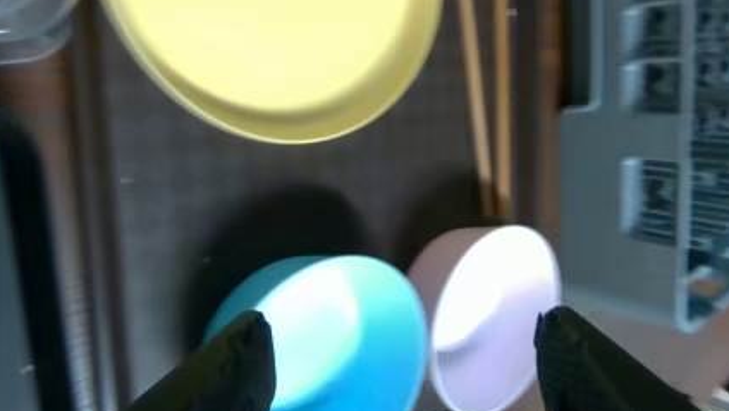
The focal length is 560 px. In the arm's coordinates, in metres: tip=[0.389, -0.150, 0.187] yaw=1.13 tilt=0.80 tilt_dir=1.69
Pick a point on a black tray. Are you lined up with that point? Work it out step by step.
Black tray: at (210, 202)
Where the gripper would land if lowered vertically: (106, 192)
Gap right in the image ≈ 0.045 m
Gap up in the image ≈ -0.010 m
Image right, in the arm's axes = (cos(yaw), sin(yaw)) = (cos(1.13), sin(1.13)) = (0.427, 0.904)
Image up, in the arm's axes = (-sin(yaw), cos(yaw)) = (-0.904, 0.427)
Move = gap right · image right + gap up · image up = 0.045 · (0.427, 0.904) + (-0.010) · (-0.904, 0.427) = (0.028, 0.036) m
Target = tip + move = (0.389, -0.150) + (0.028, 0.036) = (0.417, -0.114) m
Length of the move = √(0.028² + 0.036²) = 0.046 m
Lined up (within 0.02 m)? 0.046 ≥ 0.02, so no
